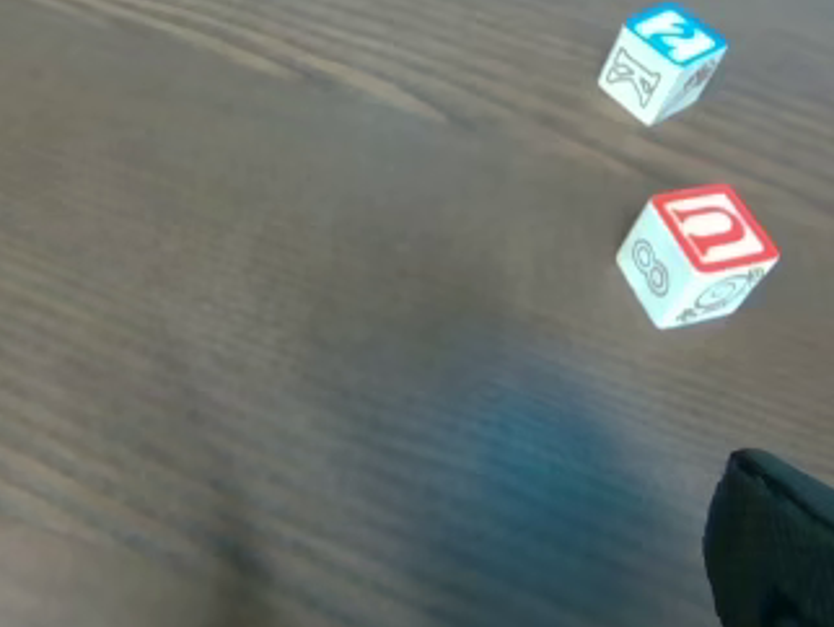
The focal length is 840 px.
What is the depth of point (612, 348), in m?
0.257
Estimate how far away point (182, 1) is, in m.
0.347
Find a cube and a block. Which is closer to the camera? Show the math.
Cube: at (669, 47), depth: about 30.8 cm
Block: at (700, 255), depth: about 24.5 cm
Depths: 24.5 < 30.8
Answer: block
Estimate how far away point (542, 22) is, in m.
0.361
